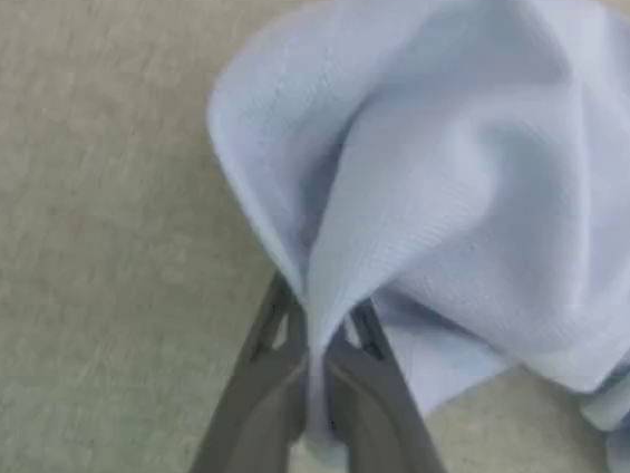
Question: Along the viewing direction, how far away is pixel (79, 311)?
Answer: 130 millimeters.

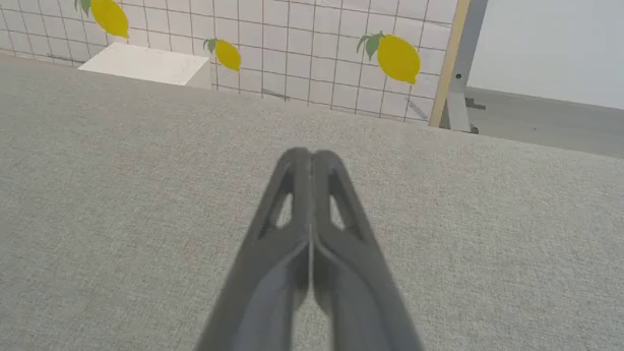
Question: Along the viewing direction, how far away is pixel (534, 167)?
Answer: 410 millimeters.

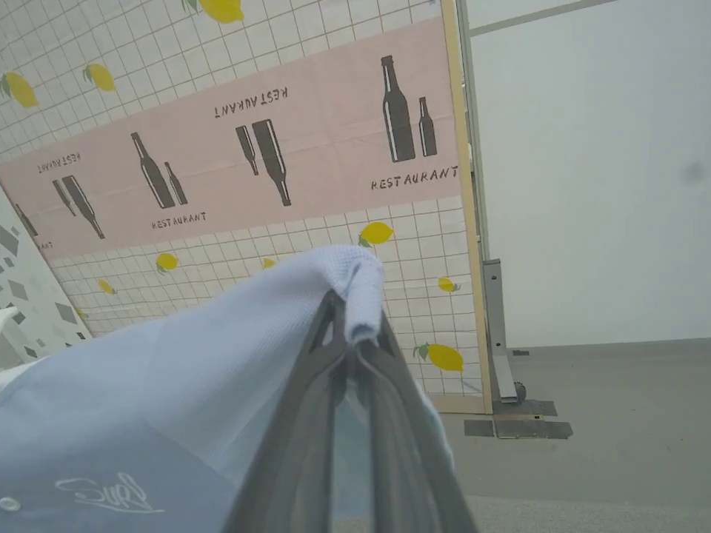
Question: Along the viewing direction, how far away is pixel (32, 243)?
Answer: 1068 millimeters.

